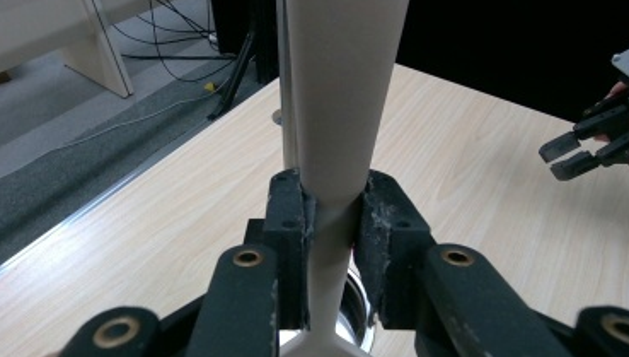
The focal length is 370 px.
Query: Which of these is closer to the viewer: the spot at (x=519, y=253) or the spot at (x=379, y=217)?
Result: The nearer one is the spot at (x=379, y=217).
Query: distance from camera to the spot at (x=4, y=340), in m?
Result: That's 0.343 metres.
Query: Can you measure the spot at (x=519, y=253) to the spot at (x=135, y=11), in m?
Result: Best guess: 1.654 metres.
